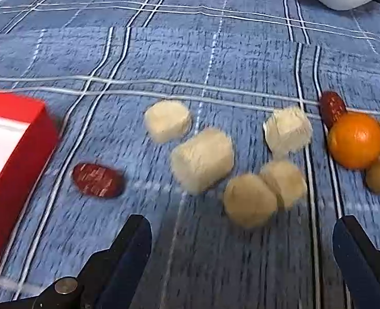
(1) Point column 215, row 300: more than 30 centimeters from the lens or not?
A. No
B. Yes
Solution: A
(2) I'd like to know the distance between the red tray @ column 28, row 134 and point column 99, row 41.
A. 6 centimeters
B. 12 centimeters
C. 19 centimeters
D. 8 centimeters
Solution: B
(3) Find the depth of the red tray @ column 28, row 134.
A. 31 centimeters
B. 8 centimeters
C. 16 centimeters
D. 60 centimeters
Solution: C
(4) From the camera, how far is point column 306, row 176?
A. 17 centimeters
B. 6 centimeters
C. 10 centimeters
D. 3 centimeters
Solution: A
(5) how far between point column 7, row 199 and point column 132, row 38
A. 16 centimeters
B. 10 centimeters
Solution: A
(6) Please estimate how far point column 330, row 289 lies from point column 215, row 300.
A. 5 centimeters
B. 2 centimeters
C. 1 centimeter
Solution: A
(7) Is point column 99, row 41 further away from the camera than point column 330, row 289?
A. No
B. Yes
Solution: B
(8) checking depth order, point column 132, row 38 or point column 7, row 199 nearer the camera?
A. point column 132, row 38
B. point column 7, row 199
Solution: B
